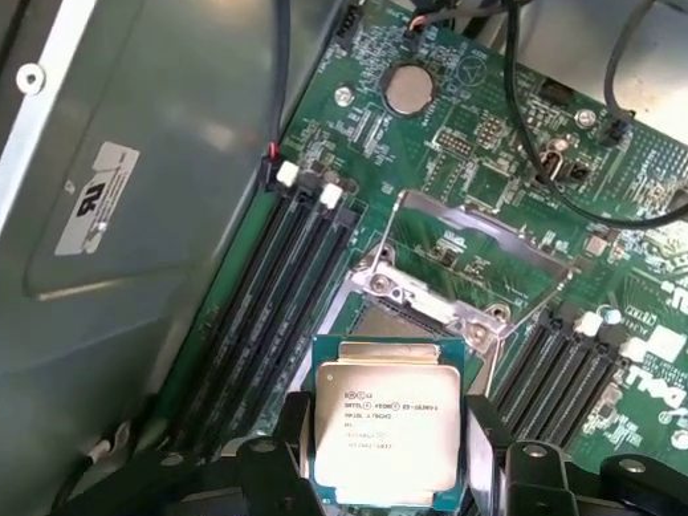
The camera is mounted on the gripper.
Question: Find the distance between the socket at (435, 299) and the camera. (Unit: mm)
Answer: Approx. 220 mm

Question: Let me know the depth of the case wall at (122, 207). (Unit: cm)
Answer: Approx. 14.4 cm

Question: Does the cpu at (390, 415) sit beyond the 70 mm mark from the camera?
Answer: Yes

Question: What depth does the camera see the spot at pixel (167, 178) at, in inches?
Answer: Approx. 6.3 in

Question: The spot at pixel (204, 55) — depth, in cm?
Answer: Approx. 14.5 cm

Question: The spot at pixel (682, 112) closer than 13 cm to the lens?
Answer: No

